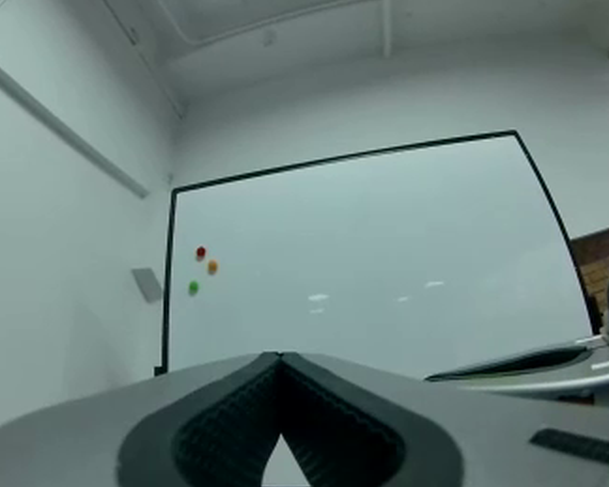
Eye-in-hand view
(1) Find the distance between the whiteboard at pixel [371, 266] and the camera. I need it in metres. Tell me briefly.
Solution: Looks like 0.734 m.
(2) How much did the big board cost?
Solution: The photo can't tell.
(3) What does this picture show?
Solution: It is an upward view past a gripper's dark fingertips toward a dark-framed whiteboard with red, orange and green round dots on it, in a room with white walls.
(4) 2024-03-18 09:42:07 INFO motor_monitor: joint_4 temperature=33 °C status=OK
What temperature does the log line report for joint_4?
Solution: 33 °C
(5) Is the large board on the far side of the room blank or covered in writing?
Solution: The board is blank, with no writing visible on it.
